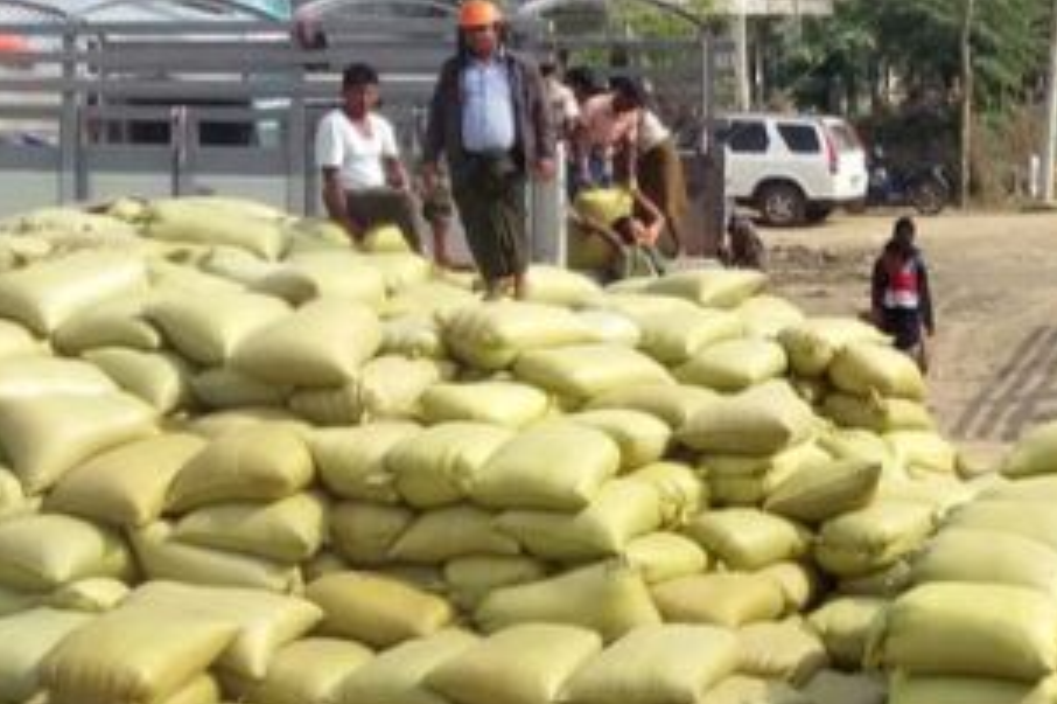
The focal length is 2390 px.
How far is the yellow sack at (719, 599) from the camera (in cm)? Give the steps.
Edge pixels: (653, 599), (786, 599)
Real size ~ 37.4 cm
Size in the image = 786 - 653 = 133 px
Depth = focal length * real size / size in the image = 2390 * 37.4 / 133 = 672.1 cm
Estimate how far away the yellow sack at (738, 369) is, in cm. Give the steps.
Edge pixels: (680, 379), (784, 349)
Real size ~ 35.0 cm
Size in the image = sqrt((784 - 680)**2 + (379 - 349)**2) = 108 px
Depth = focal length * real size / size in the image = 2390 * 35.0 / 108 = 774.5 cm
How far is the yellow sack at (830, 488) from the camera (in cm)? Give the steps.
Edge pixels: (764, 509), (881, 462)
Real size ~ 37.7 cm
Size in the image = sqrt((881 - 764)**2 + (509 - 462)**2) = 126 px
Depth = focal length * real size / size in the image = 2390 * 37.7 / 126 = 715.1 cm
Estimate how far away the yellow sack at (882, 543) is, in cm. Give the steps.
Edge pixels: (815, 562), (935, 511)
Real size ~ 38.6 cm
Size in the image = sqrt((935 - 815)**2 + (562 - 511)**2) = 130 px
Depth = focal length * real size / size in the image = 2390 * 38.6 / 130 = 709.6 cm
